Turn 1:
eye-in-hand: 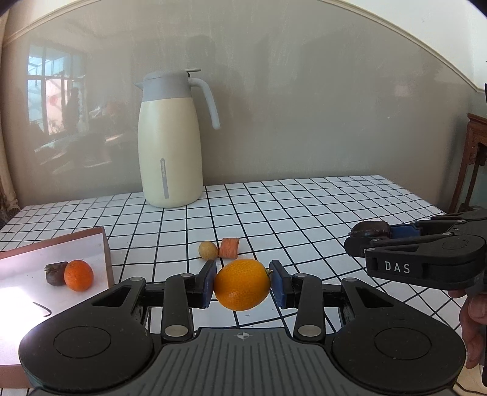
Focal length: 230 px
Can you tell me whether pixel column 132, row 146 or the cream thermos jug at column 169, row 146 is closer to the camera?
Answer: cream thermos jug at column 169, row 146
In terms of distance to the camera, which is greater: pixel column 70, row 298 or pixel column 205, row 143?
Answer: pixel column 205, row 143
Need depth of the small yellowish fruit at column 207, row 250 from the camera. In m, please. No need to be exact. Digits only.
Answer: 0.29
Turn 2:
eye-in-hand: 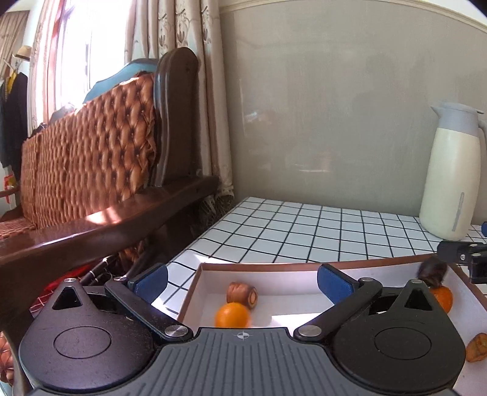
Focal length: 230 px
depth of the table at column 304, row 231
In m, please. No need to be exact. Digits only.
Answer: 0.41
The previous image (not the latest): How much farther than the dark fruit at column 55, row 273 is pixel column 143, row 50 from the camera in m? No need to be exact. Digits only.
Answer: 0.18
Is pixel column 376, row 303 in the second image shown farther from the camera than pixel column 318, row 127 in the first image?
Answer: No.
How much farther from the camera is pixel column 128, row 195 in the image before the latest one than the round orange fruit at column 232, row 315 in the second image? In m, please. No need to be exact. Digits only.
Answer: 0.32
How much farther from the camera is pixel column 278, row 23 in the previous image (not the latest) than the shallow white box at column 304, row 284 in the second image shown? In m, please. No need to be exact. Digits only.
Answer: 0.18
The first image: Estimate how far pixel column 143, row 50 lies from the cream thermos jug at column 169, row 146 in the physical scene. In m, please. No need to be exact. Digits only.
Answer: 0.28
